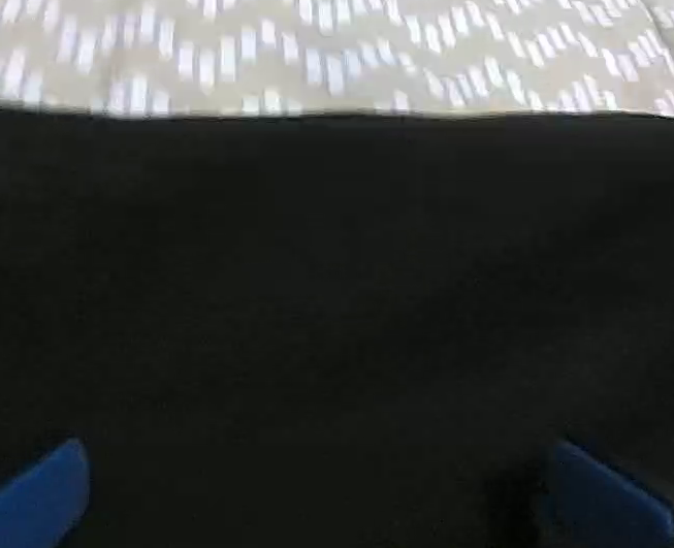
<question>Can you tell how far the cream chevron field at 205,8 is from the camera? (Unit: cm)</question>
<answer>24.7 cm</answer>
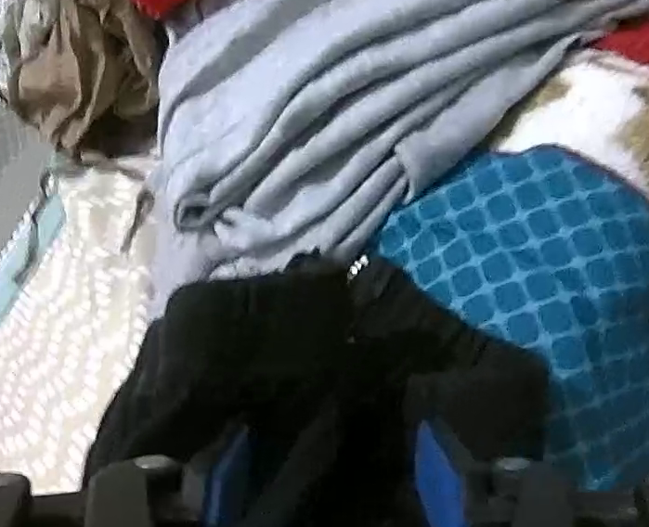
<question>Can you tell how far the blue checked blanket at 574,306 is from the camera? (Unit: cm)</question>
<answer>23.1 cm</answer>
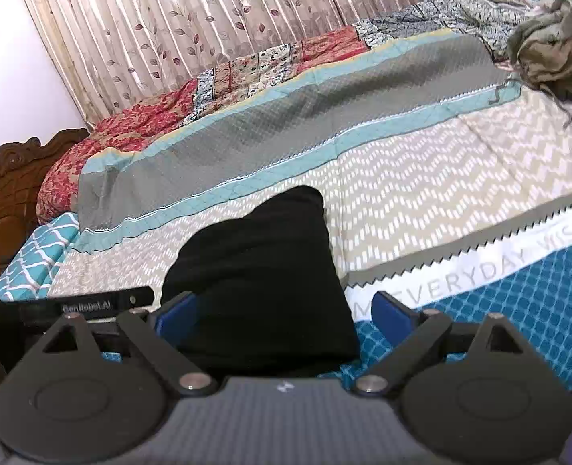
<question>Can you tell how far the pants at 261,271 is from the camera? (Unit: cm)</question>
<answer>26.5 cm</answer>
